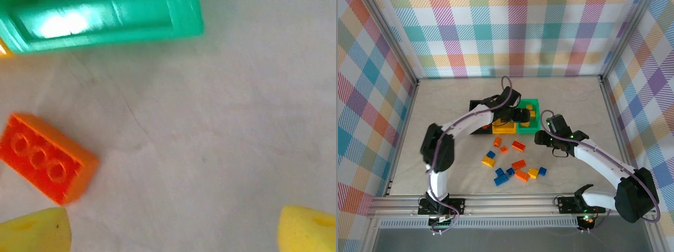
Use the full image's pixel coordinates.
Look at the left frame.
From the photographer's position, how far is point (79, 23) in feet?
0.57

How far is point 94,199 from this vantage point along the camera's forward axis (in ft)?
0.71

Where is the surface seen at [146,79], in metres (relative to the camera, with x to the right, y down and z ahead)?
(-0.014, -0.030, 0.204)

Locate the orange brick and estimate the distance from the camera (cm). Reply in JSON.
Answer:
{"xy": [45, 159], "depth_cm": 20.3}

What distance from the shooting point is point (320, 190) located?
174mm

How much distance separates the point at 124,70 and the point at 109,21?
0.04 metres

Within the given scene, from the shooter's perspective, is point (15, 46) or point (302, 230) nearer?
point (302, 230)

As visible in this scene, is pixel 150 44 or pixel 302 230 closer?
pixel 302 230

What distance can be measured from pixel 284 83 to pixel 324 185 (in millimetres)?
59

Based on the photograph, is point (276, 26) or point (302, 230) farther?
point (276, 26)

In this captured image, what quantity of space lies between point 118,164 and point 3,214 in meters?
0.10

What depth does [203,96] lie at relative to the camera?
0.633 feet

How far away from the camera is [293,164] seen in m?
0.18

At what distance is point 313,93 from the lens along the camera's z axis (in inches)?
6.85

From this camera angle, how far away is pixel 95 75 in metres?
0.21

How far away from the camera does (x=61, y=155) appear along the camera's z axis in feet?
0.66

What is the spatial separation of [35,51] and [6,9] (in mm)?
28

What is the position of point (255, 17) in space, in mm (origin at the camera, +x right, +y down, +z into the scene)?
(51, -63, 183)
